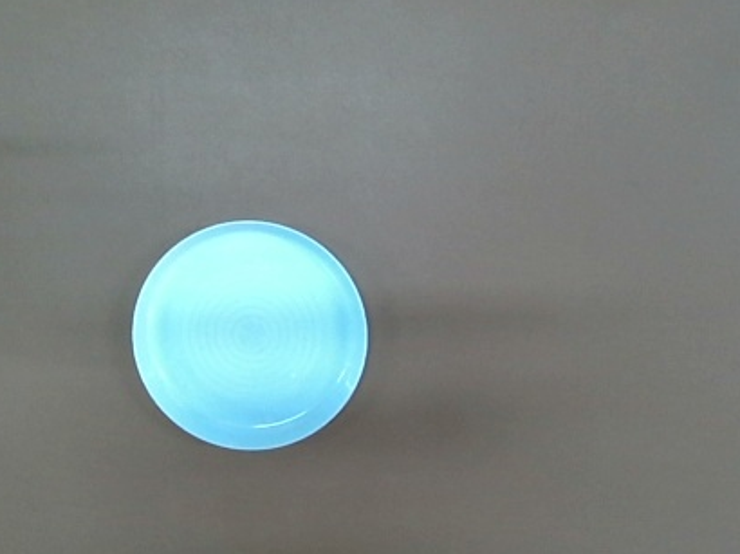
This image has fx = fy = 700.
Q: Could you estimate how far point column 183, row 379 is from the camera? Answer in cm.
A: Approximately 55.7 centimetres.
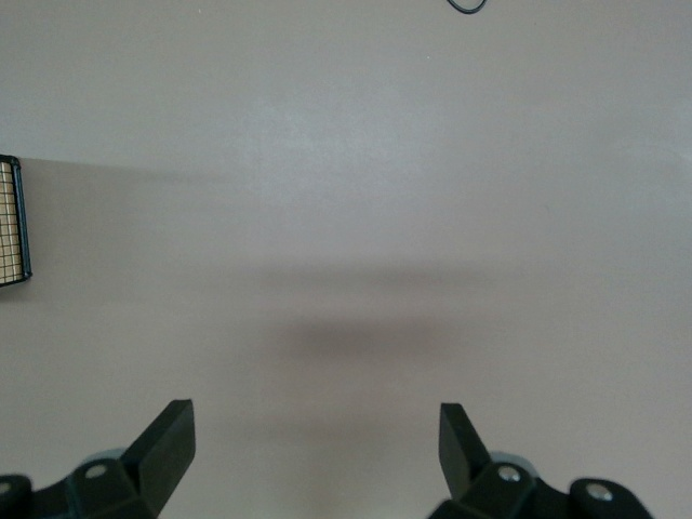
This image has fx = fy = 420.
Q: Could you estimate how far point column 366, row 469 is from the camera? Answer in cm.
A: Approximately 58.5 centimetres.
